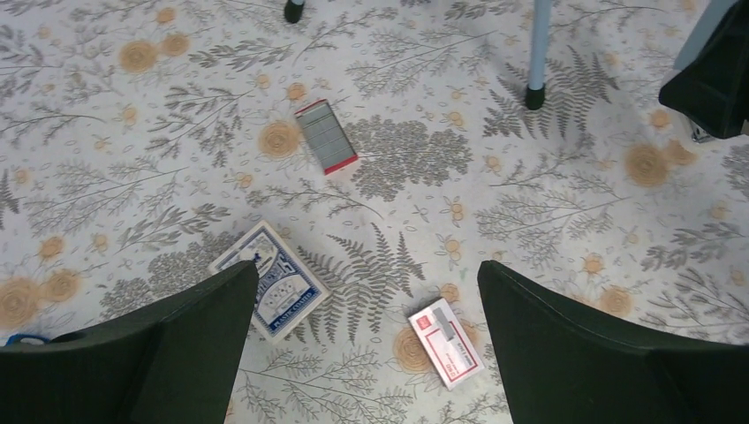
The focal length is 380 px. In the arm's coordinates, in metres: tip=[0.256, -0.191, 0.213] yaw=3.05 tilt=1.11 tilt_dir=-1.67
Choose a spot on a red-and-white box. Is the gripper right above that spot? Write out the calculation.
Red-and-white box: at (453, 355)
Going straight down, the gripper lands at: (367, 288)
Gap right in the image ≈ 0.072 m
Gap up in the image ≈ -0.057 m
Image right, in the arm's axes = (cos(yaw), sin(yaw)) = (cos(3.05), sin(3.05)) = (-0.996, 0.091)
Image up, in the arm's axes = (-sin(yaw), cos(yaw)) = (-0.091, -0.996)
Move = gap right × image right + gap up × image up = 0.072 × (-0.996, 0.091) + (-0.057) × (-0.091, -0.996) = (-0.067, 0.063) m
Goal = tip + move = (0.256, -0.191) + (-0.067, 0.063) = (0.189, -0.128) m
Distance to move = √((-0.067)² + 0.063²) = 0.092 m
Lined up (within 0.02 m)? 0.092 ≥ 0.02, so no
